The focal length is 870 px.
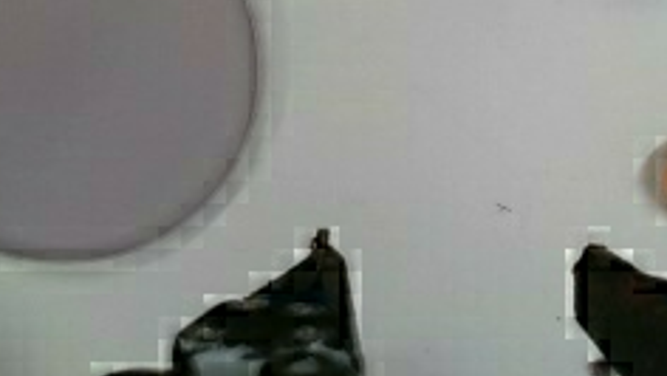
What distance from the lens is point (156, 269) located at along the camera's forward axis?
53.0cm

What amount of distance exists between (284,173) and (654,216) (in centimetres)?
22.6

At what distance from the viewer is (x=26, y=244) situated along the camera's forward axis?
519mm

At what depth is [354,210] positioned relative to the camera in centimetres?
53.5

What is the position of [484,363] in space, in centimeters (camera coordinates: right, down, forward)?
(9.1, 10.5, 54.2)

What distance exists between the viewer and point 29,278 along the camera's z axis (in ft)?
1.731

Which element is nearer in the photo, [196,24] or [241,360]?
[241,360]

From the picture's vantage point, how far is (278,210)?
531mm

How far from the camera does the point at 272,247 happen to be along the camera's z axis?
1.748 feet

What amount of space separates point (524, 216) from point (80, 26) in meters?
0.291

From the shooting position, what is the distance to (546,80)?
0.534m

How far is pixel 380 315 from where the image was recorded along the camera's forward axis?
21.25 inches

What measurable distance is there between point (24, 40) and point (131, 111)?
0.251 feet

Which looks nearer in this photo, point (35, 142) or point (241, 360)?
point (241, 360)

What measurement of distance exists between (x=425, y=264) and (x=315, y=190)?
8.1cm

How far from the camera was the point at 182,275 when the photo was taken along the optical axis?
531mm

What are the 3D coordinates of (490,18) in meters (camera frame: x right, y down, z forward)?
(0.095, -0.103, 0.529)

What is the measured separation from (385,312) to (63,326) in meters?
0.196

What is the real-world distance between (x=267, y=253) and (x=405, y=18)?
0.165 m

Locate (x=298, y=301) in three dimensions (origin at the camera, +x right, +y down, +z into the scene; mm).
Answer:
(-5, 17, 136)

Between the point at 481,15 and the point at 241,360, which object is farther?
the point at 481,15
